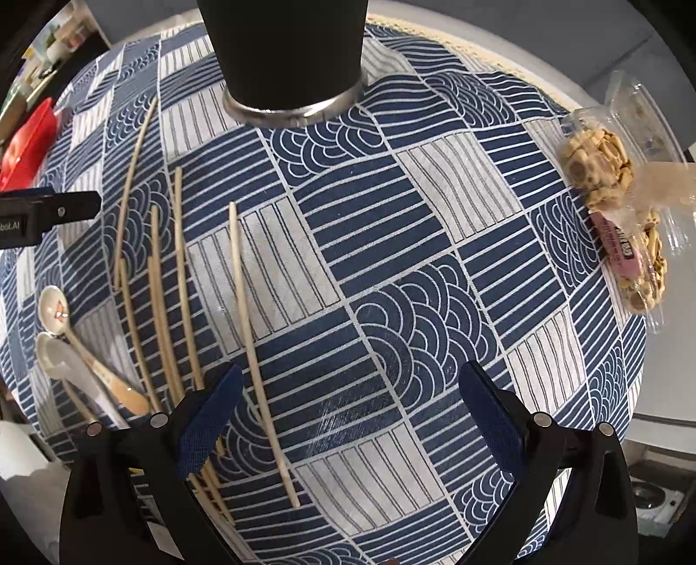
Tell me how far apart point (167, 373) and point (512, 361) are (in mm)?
218

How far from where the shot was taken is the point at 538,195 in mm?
164

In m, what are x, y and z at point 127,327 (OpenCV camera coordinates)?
(-0.150, 0.027, 0.135)

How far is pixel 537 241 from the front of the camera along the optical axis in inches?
6.22

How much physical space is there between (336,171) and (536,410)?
21.5 cm

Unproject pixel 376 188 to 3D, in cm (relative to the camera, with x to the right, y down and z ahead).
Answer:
(1.8, -6.1, 15.6)

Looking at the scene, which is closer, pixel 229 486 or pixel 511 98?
pixel 229 486

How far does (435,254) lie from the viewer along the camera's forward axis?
0.486ft

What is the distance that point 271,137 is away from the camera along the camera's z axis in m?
0.16

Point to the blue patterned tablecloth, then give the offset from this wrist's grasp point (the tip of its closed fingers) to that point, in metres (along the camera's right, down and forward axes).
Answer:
(391,226), offset (0.025, -0.073, 0.024)

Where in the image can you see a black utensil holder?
(289, 52)

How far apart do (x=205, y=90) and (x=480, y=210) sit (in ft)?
0.82

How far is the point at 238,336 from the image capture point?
0.14 meters

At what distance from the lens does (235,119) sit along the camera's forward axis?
16.0cm

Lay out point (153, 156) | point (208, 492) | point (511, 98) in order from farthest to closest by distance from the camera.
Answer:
point (511, 98) > point (153, 156) > point (208, 492)

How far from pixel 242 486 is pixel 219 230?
16.2 cm

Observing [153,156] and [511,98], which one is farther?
[511,98]

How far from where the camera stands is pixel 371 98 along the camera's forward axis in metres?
0.17

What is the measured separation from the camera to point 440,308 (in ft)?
0.48
